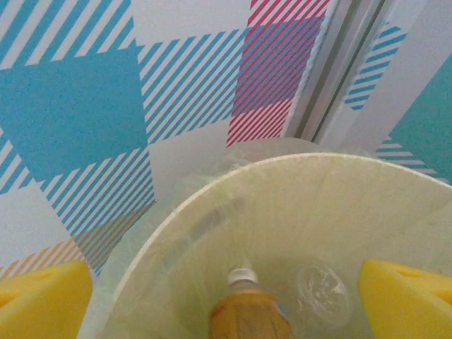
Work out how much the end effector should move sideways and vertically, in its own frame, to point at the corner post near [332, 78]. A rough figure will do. 11 centimetres to the right, then 3 centimetres up
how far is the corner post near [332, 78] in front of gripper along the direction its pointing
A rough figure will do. 23 centimetres
